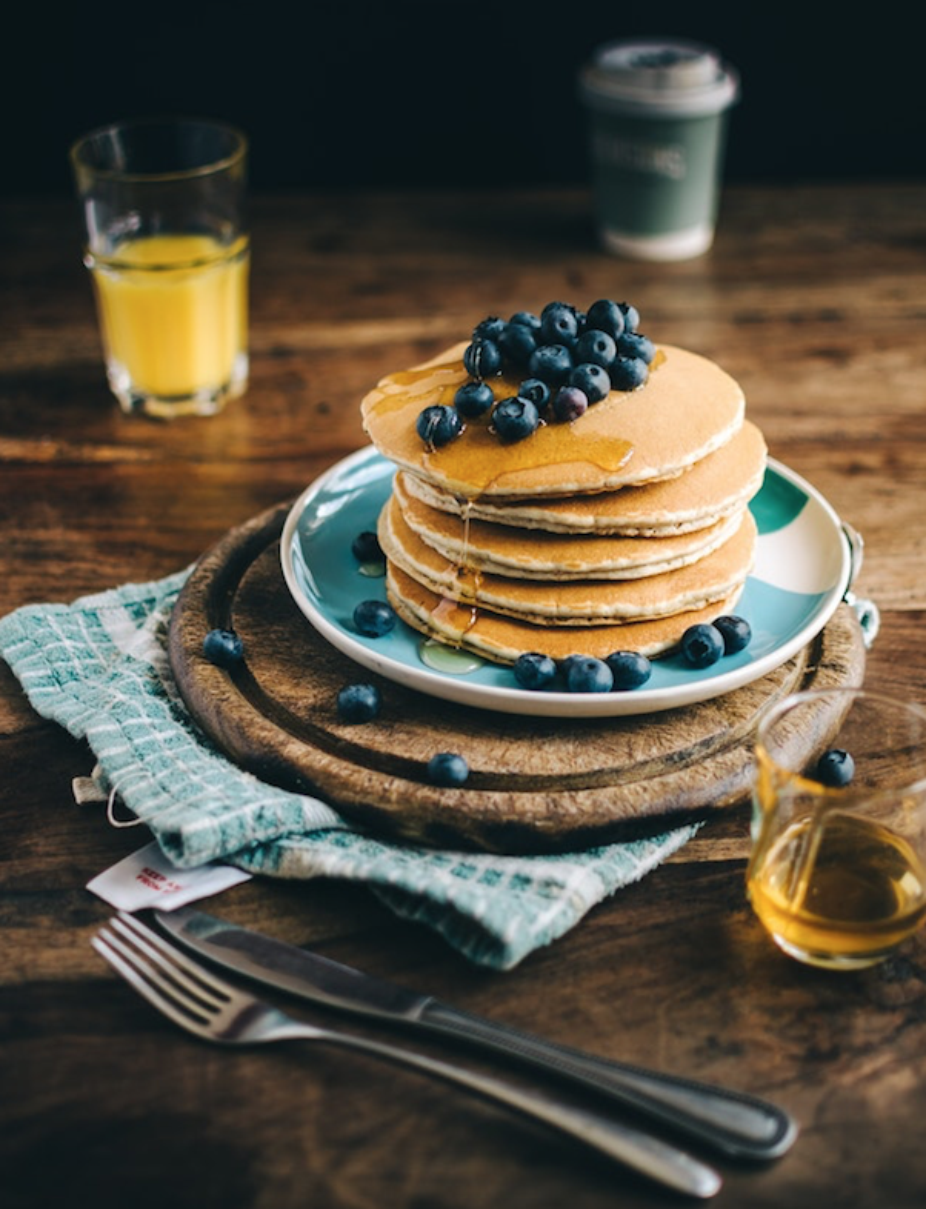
Which of the teal and white plate at [465, 679] or the butter knife at [454, 1023] is the shorter distance from the camera? Answer in a sentence.
The butter knife is closer.
I'd like the distance from the camera to the drinking glass at [169, 260]. Roughly is fine. Answer in a sentence.
The depth is 37 inches.
Which is closer to where the photo was taken from, the point at [353, 351] or the metal fork at [271, 1023]? Answer in a sentence.
The metal fork at [271, 1023] is the nearer one.
Along the viewing direction, how far away is the pancake at [562, 448]? Roughly is fine. Tell me briefly.
27 inches from the camera.
Which one's further back, the point at [236, 13] or the point at [108, 797]? Answer in a sentence.
That would be the point at [236, 13].
